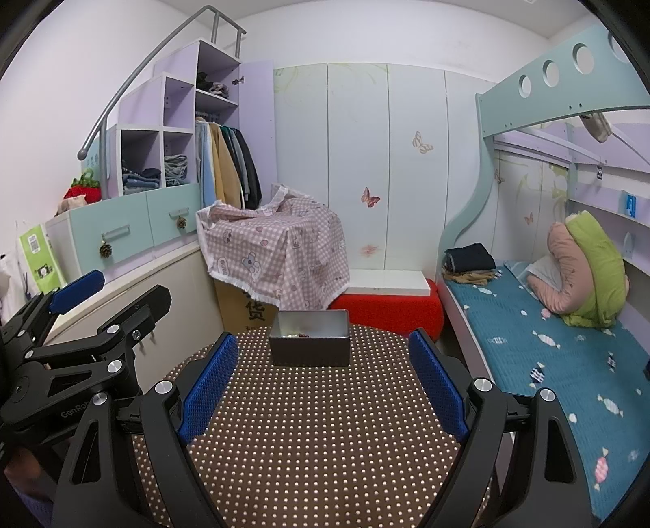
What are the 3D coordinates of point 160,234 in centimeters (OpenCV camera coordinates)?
(-69.5, -15.6, 93.0)

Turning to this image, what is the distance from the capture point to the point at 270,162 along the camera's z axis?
1549 mm

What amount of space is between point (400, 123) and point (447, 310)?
3.986 feet

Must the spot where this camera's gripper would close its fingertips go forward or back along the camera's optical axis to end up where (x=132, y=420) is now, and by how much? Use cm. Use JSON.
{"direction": "back", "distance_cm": 8.0}

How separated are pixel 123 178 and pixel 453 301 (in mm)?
1677

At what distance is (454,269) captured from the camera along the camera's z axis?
1343mm

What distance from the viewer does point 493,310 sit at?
104.4 cm

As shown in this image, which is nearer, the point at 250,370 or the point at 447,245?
the point at 250,370

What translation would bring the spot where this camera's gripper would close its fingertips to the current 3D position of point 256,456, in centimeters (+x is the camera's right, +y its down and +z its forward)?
(-8.6, 21.1, 13.2)

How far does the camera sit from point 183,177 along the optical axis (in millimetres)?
1113

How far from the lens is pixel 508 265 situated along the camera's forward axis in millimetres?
1466

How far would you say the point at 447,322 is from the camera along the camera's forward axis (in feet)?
5.04

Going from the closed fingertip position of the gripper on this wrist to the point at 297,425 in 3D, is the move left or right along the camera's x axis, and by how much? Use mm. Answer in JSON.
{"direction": "left", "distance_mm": 33}

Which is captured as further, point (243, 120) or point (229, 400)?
point (243, 120)

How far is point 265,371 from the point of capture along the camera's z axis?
16.84 inches

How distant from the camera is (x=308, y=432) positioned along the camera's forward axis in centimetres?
30.4

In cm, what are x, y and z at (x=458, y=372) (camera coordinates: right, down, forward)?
(5.6, 4.1, 8.5)

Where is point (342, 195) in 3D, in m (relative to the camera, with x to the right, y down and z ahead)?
(0.149, -0.499, 1.615)

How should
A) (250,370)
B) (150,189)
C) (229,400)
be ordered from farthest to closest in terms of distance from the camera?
(150,189), (250,370), (229,400)

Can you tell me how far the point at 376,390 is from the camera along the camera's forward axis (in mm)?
374

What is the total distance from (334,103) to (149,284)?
1.49 metres

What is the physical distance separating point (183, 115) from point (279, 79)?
767 mm

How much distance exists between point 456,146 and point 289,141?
1129 mm

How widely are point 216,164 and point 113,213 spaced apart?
0.64 m

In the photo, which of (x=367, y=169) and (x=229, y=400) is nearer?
(x=229, y=400)

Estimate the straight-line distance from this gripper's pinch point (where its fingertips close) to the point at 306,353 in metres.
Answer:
0.32

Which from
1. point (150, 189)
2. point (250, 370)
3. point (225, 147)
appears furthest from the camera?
point (225, 147)
